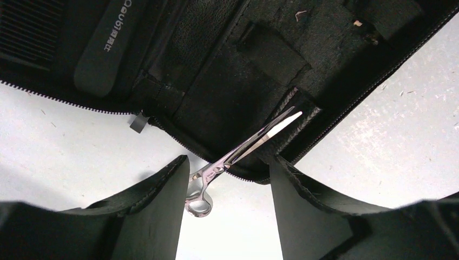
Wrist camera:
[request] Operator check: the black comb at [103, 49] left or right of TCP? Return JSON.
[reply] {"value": "left"}
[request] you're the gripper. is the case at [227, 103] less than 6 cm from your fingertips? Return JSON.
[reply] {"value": true}
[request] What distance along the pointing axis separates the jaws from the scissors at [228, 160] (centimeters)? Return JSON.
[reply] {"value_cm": 0.8}
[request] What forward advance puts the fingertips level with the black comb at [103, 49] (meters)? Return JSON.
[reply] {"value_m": 0.033}
